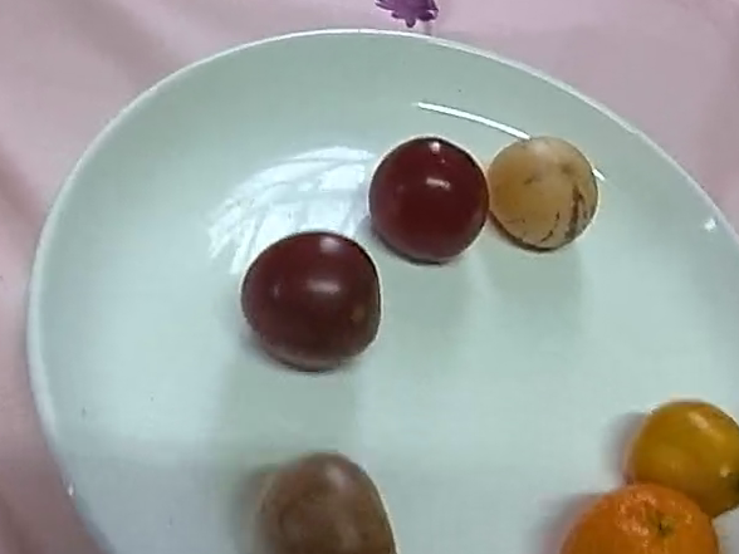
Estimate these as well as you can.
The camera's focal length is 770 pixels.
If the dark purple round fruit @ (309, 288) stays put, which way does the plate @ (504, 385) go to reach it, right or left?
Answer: left
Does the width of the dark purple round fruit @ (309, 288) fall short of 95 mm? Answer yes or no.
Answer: yes
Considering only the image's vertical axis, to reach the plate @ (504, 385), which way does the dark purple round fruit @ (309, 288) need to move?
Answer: down
